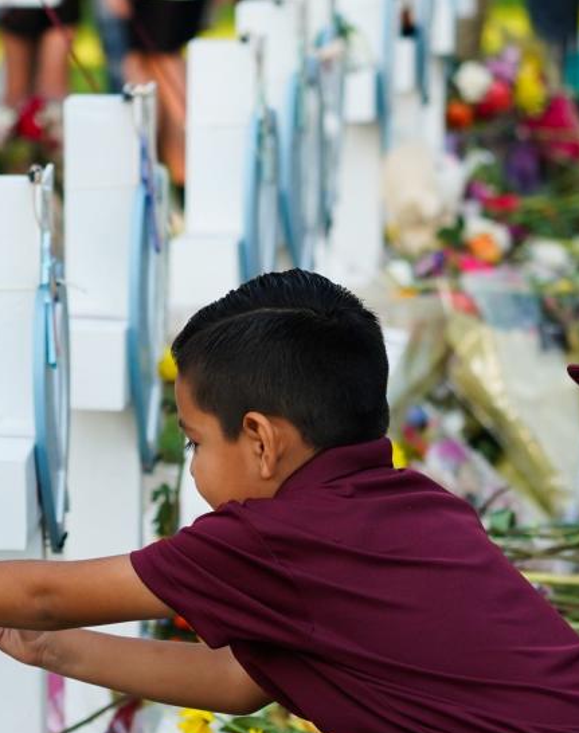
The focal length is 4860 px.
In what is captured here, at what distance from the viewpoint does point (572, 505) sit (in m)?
10.3

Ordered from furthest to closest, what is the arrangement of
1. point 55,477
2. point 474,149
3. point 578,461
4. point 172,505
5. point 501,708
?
point 474,149 → point 578,461 → point 172,505 → point 55,477 → point 501,708

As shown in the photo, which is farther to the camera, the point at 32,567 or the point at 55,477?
the point at 55,477

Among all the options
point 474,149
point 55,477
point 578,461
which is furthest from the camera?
point 474,149

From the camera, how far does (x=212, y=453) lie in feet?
17.1

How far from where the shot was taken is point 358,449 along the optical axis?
5157mm

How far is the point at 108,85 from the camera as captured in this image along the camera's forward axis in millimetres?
18646

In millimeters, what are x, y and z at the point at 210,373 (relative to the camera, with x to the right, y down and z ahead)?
(-85, 8, 5193)

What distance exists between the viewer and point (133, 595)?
194 inches

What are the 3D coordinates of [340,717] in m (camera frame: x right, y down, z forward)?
(0.05, 0.36, 4.93)

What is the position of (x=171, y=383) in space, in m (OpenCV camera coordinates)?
(-0.21, 0.03, 8.78)

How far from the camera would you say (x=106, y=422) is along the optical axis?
6.97 metres

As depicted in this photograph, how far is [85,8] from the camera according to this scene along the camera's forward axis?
25201 millimetres

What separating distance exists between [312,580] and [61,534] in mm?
1271

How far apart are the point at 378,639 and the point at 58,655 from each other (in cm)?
57

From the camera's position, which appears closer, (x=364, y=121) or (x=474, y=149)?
(x=364, y=121)

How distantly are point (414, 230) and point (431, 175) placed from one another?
0.37 meters

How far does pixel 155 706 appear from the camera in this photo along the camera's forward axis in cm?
754

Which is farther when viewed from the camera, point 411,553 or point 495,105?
point 495,105

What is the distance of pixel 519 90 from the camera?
1564 centimetres

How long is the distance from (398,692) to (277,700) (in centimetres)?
31

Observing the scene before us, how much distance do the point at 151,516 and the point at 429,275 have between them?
11.7 ft

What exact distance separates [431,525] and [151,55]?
8434 millimetres
